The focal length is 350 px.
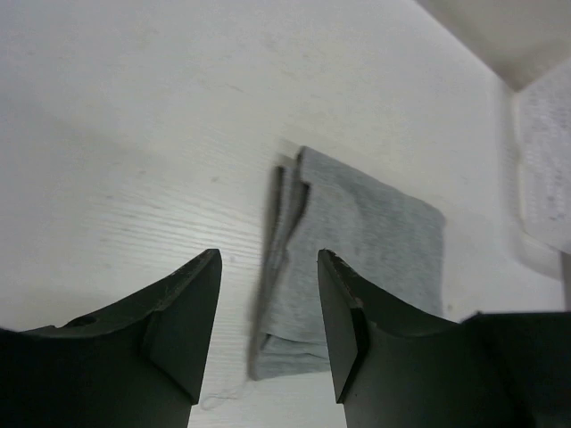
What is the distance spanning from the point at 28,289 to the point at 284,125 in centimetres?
23.4

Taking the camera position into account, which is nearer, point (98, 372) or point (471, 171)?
point (98, 372)

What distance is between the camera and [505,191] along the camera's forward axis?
564 millimetres

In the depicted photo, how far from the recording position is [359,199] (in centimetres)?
32.6

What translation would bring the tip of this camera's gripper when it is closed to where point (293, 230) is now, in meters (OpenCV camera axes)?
(0.017, -0.007, 0.141)

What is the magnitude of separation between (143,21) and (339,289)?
26.8 centimetres

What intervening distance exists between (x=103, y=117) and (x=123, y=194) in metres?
0.055

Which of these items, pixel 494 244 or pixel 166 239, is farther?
pixel 494 244

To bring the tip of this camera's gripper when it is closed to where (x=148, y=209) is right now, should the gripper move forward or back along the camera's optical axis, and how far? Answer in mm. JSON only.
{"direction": "forward", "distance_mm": 95}

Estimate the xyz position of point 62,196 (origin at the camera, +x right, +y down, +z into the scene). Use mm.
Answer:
(-136, -14, 216)

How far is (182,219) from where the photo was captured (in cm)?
25.7

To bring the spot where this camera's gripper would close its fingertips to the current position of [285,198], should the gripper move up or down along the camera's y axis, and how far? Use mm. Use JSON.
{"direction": "up", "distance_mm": 34}

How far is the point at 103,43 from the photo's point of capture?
0.245 meters

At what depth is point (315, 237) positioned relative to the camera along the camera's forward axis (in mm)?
299

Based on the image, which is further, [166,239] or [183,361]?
[166,239]

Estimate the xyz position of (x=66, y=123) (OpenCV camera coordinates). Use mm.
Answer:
(-138, -62, 224)

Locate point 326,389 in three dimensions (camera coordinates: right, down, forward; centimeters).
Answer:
(4.2, 15.0, 30.6)

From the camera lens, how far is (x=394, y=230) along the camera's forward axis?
0.351m

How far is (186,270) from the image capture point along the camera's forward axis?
0.379ft

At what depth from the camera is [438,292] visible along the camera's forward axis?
1.263ft

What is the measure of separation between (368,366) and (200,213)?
0.216m

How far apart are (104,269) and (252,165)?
14.1cm

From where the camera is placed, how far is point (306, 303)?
303mm

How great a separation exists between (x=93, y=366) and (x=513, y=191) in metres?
0.682

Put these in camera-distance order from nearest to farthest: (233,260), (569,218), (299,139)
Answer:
1. (233,260)
2. (299,139)
3. (569,218)

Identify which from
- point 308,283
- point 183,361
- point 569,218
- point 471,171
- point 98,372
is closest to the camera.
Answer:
point 98,372

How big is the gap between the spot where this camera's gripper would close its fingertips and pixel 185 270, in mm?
43
